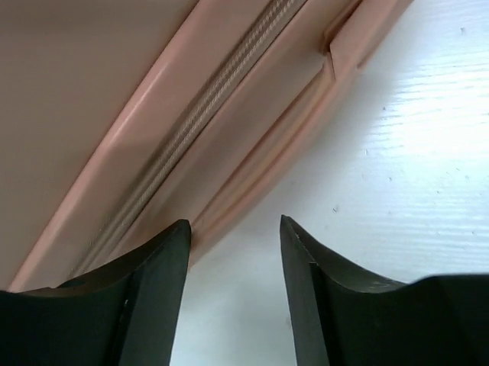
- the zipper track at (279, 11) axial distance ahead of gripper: 3.3cm
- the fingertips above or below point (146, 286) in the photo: above
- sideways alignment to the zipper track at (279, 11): right by 1.7cm
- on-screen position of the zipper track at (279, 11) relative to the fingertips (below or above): above
